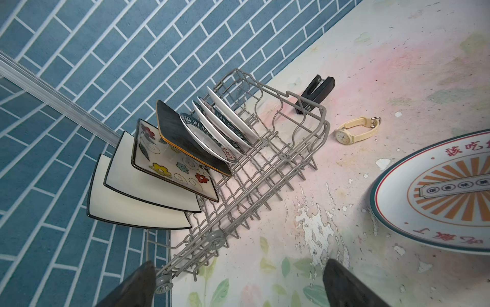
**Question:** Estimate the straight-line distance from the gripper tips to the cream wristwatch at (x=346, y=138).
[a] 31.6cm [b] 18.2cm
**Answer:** a

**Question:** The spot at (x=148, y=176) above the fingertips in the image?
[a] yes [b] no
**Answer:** a

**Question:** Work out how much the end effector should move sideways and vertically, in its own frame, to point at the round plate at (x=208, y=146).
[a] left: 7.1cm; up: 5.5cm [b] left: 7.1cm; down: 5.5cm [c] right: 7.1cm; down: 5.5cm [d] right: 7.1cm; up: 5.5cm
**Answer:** b

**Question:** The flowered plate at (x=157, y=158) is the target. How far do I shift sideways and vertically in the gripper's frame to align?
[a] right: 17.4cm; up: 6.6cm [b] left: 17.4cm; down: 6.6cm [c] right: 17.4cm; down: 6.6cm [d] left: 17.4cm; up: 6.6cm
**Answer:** b

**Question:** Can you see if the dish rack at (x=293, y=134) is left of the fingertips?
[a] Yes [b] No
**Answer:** b

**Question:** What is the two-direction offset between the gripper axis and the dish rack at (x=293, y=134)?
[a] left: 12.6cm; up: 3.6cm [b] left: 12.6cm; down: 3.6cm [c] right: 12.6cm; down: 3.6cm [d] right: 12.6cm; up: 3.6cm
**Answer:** c

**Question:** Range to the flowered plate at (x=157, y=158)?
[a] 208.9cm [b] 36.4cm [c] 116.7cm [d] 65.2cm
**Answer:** b

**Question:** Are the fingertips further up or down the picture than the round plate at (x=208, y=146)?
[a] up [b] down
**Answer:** b

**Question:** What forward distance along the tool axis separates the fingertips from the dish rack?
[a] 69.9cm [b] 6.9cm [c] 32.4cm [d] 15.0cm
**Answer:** c

